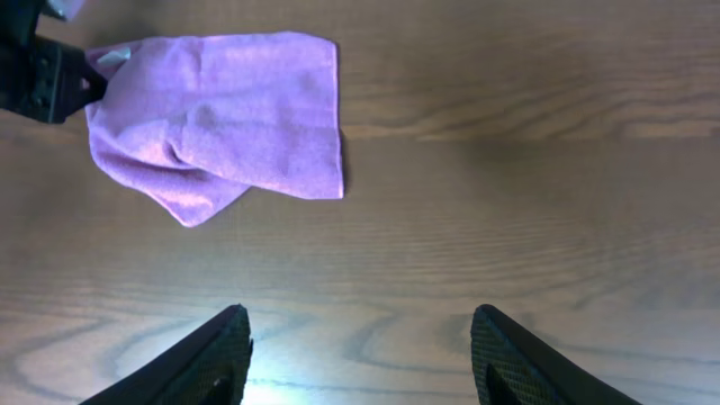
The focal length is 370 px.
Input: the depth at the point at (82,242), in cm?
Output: Somewhere near 36.5 cm.
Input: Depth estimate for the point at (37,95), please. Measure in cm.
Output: 29.3 cm.
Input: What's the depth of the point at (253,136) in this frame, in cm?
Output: That's 34.9 cm.
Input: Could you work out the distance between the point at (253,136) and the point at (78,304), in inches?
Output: It comes to 9.4 in.
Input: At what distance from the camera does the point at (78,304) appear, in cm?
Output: Approximately 35.4 cm.
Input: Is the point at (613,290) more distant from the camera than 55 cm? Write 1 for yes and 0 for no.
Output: 0
